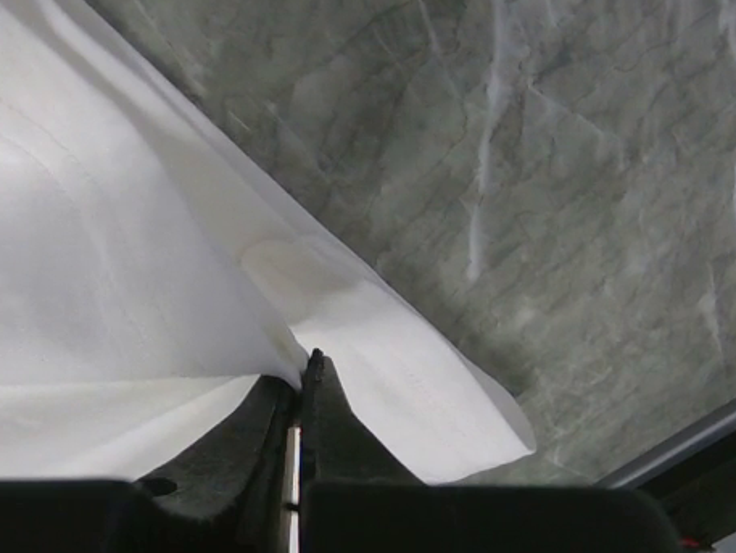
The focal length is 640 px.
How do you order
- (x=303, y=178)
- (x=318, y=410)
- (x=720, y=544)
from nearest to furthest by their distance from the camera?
(x=318, y=410) < (x=303, y=178) < (x=720, y=544)

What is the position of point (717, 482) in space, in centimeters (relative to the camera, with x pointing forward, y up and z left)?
(28.1, -9.0, -15.1)

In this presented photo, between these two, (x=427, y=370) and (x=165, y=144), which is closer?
(x=165, y=144)

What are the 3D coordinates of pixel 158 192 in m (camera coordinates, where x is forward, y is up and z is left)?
(0.137, 0.018, 0.046)

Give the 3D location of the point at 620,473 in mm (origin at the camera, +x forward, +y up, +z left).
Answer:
(274, -84, -107)

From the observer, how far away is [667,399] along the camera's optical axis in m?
0.246

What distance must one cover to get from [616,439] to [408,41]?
18.8 cm

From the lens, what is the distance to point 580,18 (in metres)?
0.144

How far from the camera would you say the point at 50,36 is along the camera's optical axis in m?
0.117

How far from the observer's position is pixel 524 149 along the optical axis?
162 mm

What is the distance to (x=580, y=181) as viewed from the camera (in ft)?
0.565

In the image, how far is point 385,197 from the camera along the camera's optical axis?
0.160m

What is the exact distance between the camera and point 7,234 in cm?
13.5

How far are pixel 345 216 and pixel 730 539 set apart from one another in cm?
30.6

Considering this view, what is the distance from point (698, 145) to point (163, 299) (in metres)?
0.145

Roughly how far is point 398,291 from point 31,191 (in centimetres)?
9.7

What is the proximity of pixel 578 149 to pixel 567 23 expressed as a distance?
0.109ft

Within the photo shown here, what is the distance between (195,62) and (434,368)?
107mm

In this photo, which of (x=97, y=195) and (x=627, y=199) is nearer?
(x=97, y=195)

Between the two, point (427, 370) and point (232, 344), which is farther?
point (427, 370)

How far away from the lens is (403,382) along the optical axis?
0.187 m

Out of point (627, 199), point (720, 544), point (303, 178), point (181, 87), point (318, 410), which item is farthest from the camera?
point (720, 544)

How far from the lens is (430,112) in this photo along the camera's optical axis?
0.488 ft
